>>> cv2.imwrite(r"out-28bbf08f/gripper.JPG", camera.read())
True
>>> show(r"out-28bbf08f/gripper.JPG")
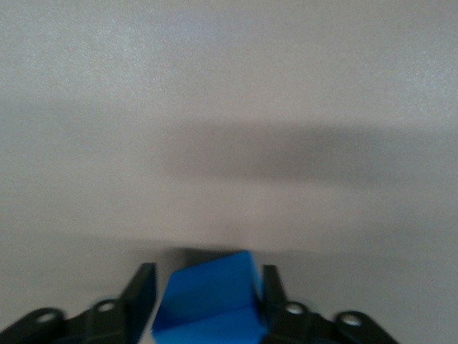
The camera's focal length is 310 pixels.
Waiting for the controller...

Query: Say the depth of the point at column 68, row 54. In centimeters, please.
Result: 15.5 cm
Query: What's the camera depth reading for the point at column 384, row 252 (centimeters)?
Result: 17.6 cm
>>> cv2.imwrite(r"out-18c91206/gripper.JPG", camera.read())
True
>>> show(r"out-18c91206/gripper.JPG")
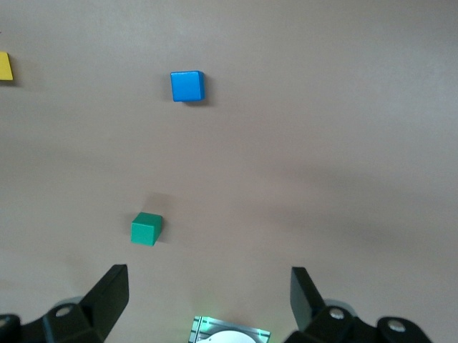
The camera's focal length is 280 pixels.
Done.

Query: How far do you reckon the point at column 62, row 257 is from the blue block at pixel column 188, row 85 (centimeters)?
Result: 52.0 cm
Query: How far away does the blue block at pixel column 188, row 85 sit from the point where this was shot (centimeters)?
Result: 47.7 cm
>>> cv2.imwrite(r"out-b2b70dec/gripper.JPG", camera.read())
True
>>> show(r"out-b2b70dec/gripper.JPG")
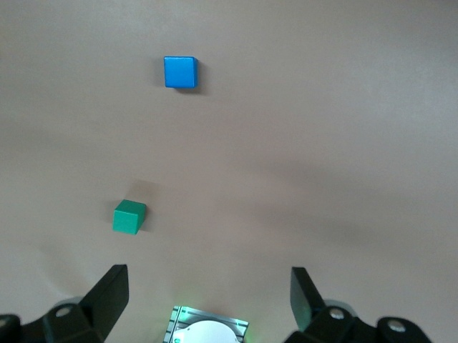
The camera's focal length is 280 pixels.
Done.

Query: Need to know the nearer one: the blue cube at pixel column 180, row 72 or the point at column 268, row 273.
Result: the blue cube at pixel column 180, row 72
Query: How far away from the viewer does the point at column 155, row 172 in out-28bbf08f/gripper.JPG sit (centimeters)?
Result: 16.8 cm
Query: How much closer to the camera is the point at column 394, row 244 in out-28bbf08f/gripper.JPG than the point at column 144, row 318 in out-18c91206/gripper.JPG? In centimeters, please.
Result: 53.1 cm
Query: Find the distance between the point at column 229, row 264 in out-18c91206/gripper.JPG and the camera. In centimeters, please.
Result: 64.0 cm
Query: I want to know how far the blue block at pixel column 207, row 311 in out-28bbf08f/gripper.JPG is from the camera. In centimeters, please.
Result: 13.4 cm
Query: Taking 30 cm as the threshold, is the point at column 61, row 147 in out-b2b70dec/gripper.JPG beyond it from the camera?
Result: yes
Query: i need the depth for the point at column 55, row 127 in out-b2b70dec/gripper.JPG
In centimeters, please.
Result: 54.1 cm
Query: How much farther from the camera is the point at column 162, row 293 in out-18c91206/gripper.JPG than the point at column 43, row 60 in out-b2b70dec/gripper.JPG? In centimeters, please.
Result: 17.7 cm
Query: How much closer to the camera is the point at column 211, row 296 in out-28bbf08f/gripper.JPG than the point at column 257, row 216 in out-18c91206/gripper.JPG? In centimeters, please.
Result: 45.3 cm
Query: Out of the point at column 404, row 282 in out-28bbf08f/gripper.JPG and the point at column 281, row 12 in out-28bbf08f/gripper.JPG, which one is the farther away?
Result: the point at column 404, row 282 in out-28bbf08f/gripper.JPG
